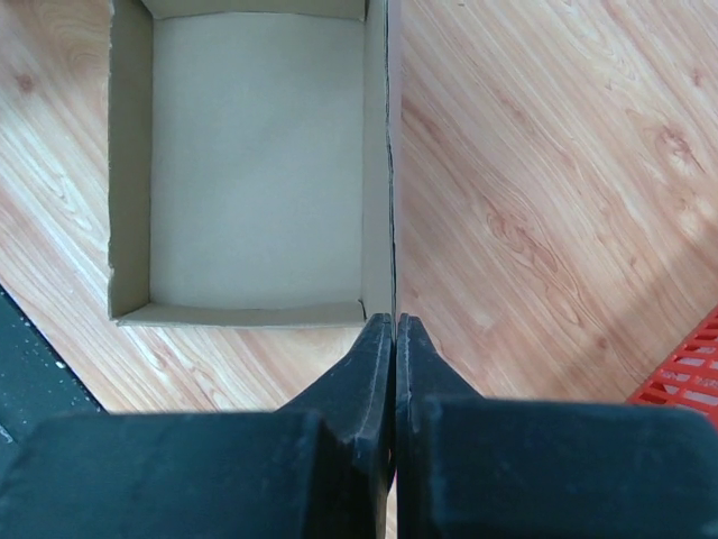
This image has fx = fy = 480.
Am I right that the spot at column 325, row 387 is closer to the camera than the spot at column 220, row 73, or not? Write 1 for yes and 0 for no.
Answer: 1
How far off is the spot at column 617, row 76 from whoever took this picture, in m?
Answer: Roughly 0.443 m.
How far away does the spot at column 682, row 233 sit from the point where this was shot, in m?
Answer: It's about 0.439 m away.
Tell me the distance between the camera and the spot at column 479, row 268. In m, please.
Answer: Somewhere near 0.429 m.
Give me the depth of the spot at column 235, row 219. In m, please.
Answer: I'd say 0.417 m.
If I drew a straight line from the spot at column 220, row 73 to the spot at column 325, row 387, how long would it be, in m?
Answer: The distance is about 0.396 m.
distance from camera to the spot at column 403, row 167, in m?
Answer: Depth: 0.430 m.
